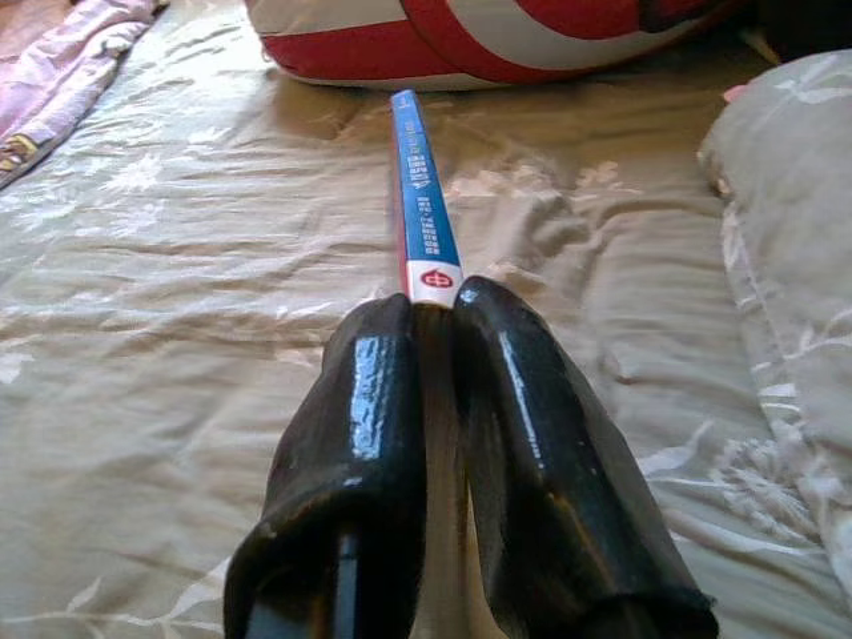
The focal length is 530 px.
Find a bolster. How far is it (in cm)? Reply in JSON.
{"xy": [466, 32], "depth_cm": 58.9}
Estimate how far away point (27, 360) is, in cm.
45.2
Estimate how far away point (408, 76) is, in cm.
66.3
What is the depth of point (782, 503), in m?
0.28
